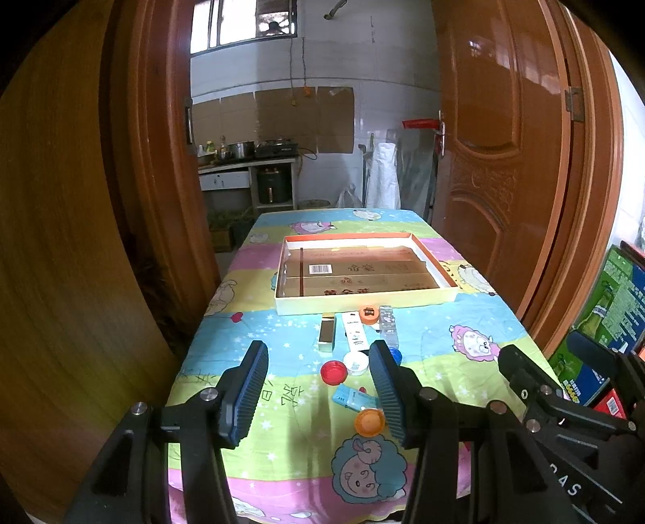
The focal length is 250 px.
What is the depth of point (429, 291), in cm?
36.3
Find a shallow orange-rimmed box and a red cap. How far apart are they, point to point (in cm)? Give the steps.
Shallow orange-rimmed box: at (375, 248), depth: about 55.0 cm
Red cap: at (332, 372), depth: about 27.4 cm
Offset in the image plane: about 21.2 cm
Depth offset = 55.0 - 27.4 = 27.6 cm
Distance = sqrt(offset in the image plane^2 + depth offset^2) = sqrt(21.2^2 + 27.6^2) = 34.8 cm
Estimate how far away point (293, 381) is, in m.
0.272
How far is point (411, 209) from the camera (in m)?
1.681
